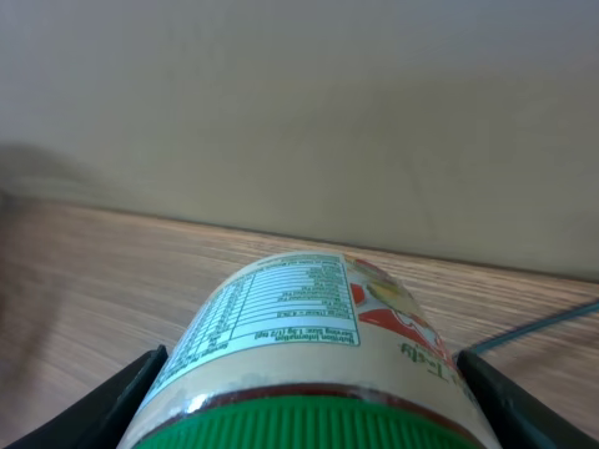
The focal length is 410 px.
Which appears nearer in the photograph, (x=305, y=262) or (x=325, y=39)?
(x=305, y=262)

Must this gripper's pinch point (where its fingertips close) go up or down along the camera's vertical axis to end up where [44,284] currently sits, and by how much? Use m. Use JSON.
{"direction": "down", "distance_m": 0.040}

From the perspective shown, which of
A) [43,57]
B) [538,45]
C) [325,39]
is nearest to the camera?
[538,45]

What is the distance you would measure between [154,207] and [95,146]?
9.7 centimetres

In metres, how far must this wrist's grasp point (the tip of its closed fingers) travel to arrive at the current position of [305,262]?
0.026

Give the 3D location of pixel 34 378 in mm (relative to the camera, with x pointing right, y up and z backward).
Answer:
(-258, -150, -399)

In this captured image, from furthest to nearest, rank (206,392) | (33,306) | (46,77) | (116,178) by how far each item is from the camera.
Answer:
(33,306) > (116,178) > (46,77) > (206,392)

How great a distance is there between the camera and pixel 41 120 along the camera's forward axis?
0.395m

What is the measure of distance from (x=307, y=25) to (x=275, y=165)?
112 millimetres

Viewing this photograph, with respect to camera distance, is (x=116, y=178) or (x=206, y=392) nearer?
(x=206, y=392)

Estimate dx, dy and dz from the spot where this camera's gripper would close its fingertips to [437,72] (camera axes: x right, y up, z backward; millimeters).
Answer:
(52, 94, -63)

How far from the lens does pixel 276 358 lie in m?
0.066

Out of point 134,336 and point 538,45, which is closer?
point 538,45

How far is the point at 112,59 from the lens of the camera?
0.256 metres

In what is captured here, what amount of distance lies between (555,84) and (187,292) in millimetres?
322

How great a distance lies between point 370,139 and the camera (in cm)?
20.7

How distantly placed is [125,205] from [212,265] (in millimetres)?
193

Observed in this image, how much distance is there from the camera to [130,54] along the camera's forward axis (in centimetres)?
24.3

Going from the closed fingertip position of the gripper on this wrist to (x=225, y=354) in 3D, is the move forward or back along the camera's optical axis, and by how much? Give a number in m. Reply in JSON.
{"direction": "back", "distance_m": 0.024}

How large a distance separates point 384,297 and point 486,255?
18.2cm

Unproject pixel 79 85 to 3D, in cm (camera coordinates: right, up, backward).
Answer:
(-16.3, 10.3, -30.4)

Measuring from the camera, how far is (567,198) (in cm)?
17.8

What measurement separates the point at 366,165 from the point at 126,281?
1.019 feet

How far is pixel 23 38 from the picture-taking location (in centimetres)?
28.6

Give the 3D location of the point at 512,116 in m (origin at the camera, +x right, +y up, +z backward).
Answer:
(0.085, 0.043, -0.157)

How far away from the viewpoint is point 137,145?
1.126ft

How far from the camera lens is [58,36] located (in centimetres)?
26.3
